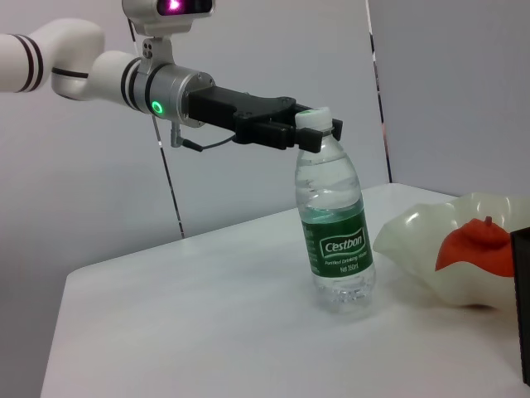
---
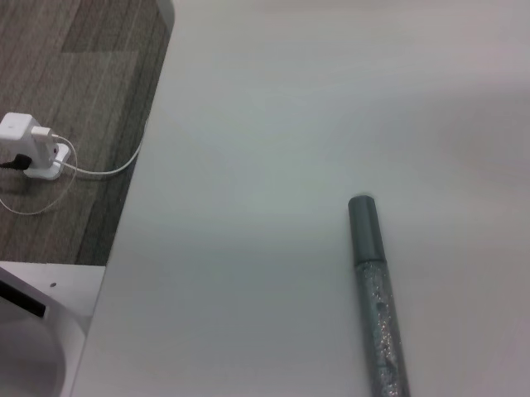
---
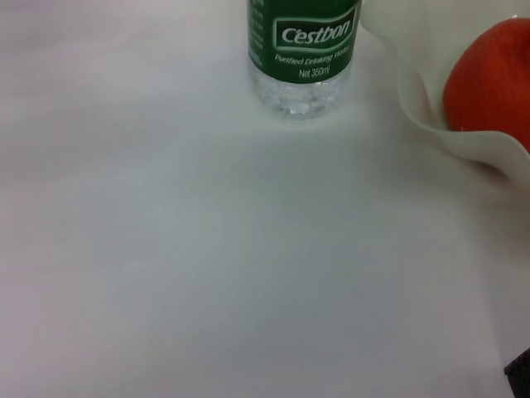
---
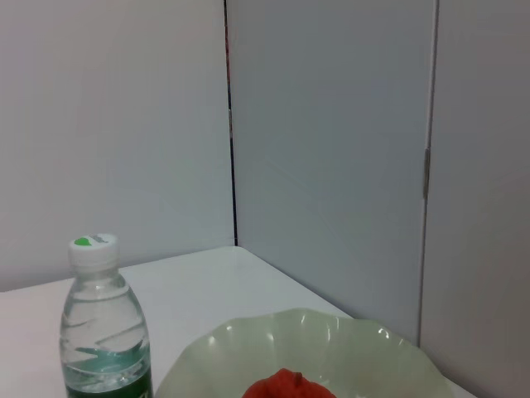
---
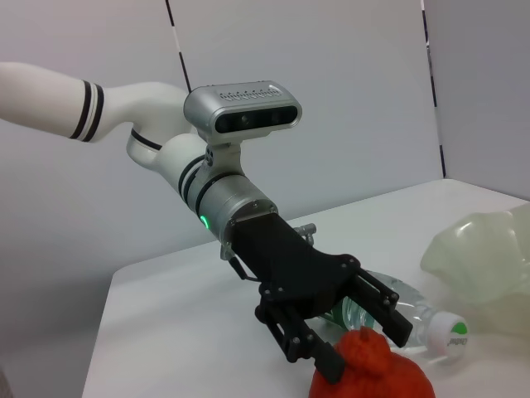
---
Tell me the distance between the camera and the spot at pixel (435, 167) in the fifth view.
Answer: approx. 35.8 in
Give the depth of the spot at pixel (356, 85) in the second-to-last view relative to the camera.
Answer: approx. 21.1 in
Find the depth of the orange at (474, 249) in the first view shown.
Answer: approx. 18.1 in
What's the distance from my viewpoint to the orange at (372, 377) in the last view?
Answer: approx. 12.4 in
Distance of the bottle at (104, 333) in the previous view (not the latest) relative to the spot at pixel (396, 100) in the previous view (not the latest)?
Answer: approx. 13.3 in
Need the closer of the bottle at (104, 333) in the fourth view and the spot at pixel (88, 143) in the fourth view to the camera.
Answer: the bottle at (104, 333) in the fourth view
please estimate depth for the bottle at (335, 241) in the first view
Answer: approx. 18.3 in
